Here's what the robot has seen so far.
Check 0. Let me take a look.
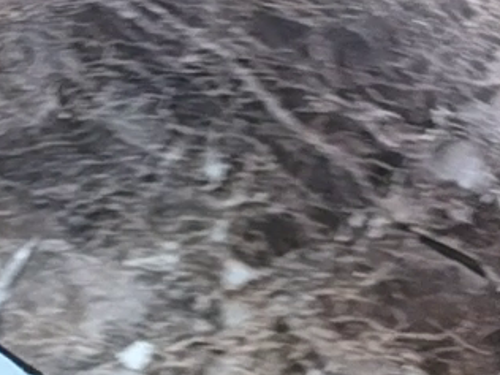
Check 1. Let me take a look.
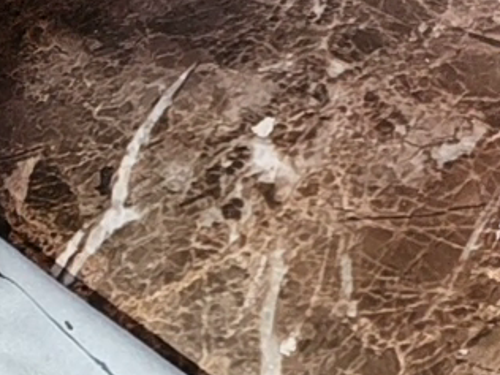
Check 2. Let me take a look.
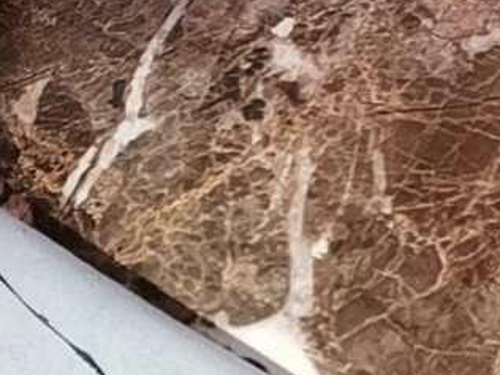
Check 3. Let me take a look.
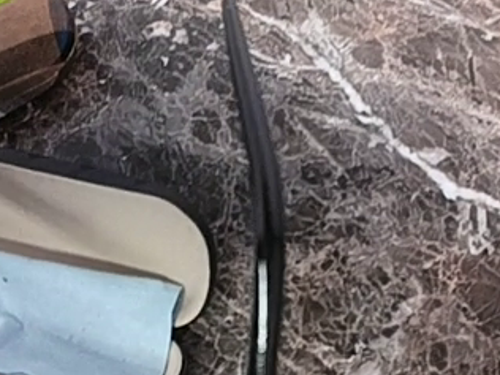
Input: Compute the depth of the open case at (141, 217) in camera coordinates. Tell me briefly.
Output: Its depth is about 20 centimeters.
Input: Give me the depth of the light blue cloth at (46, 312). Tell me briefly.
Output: Roughly 22 centimeters.
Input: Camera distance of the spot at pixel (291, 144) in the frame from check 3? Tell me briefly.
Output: Roughly 24 centimeters.
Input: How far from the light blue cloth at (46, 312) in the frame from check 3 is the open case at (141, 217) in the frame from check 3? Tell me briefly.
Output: I'd say 7 centimeters.
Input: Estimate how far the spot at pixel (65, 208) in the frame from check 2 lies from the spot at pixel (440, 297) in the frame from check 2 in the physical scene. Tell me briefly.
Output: ~10 centimeters
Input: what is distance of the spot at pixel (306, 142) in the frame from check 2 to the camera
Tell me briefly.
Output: The spot at pixel (306, 142) in the frame from check 2 sits about 12 centimeters away.
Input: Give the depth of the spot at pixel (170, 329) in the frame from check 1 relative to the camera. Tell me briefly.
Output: It's 13 centimeters away.
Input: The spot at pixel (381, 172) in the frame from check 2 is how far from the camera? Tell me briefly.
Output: About 11 centimeters from the camera.
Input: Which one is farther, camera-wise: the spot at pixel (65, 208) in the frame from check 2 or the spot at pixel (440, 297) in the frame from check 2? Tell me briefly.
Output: Looks like the spot at pixel (65, 208) in the frame from check 2.
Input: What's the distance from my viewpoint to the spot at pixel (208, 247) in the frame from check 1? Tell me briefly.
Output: 13 centimeters, roughly.
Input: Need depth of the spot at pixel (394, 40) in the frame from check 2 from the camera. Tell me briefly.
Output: 12 centimeters, roughly.
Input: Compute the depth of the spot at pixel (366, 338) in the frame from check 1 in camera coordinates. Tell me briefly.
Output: It's about 11 centimeters away.
